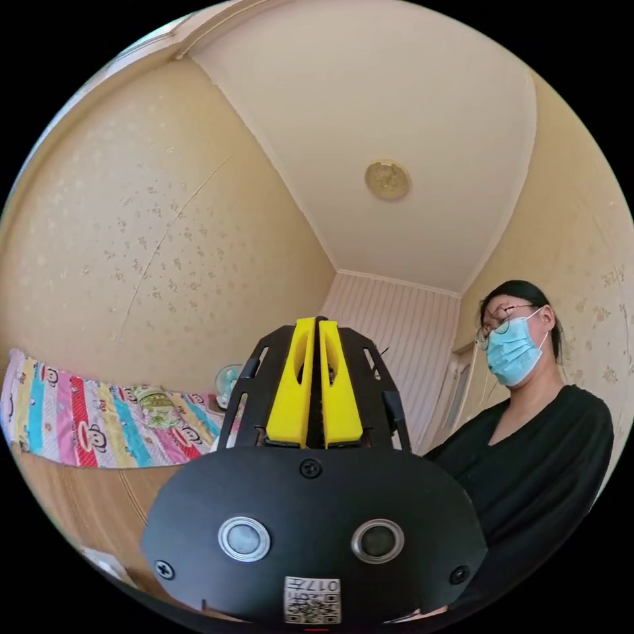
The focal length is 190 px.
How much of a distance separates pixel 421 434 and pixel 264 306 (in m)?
2.882

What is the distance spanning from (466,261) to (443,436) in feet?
7.638

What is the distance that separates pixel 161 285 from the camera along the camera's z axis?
109.7 centimetres

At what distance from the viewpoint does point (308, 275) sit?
9.355ft

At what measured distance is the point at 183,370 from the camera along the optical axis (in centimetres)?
141.1

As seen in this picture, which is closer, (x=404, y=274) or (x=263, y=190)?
(x=263, y=190)

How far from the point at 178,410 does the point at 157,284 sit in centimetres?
100.7

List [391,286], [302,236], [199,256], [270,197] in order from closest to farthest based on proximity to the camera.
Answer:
1. [199,256]
2. [270,197]
3. [302,236]
4. [391,286]

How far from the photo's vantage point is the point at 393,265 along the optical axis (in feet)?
9.268

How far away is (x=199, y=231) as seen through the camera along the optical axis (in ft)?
4.083

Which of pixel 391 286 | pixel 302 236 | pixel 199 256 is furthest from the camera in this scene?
pixel 391 286

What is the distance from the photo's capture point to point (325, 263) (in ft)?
10.526

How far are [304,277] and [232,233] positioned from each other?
1380 millimetres

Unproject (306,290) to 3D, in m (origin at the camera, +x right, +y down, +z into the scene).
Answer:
(-0.233, -0.515, 2.910)

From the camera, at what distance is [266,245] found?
76.37 inches

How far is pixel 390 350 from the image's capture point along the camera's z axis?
2.812 metres

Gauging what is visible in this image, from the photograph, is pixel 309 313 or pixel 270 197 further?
pixel 309 313

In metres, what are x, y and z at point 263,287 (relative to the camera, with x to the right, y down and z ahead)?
(-0.677, -0.420, 2.099)

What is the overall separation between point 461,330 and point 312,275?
249.5 centimetres

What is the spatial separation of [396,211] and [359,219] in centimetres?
50.8

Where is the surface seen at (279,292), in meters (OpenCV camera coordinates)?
(-0.538, -0.399, 2.374)

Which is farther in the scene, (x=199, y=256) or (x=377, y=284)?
(x=377, y=284)

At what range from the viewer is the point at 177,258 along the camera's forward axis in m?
1.157
